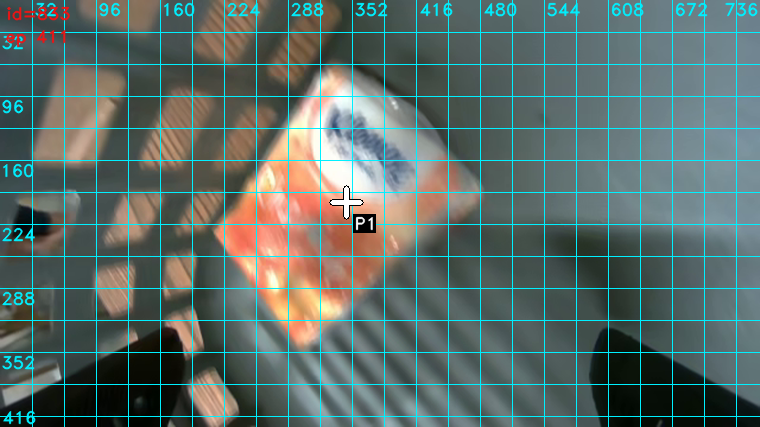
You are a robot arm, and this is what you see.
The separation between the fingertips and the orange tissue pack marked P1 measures 4 cm.
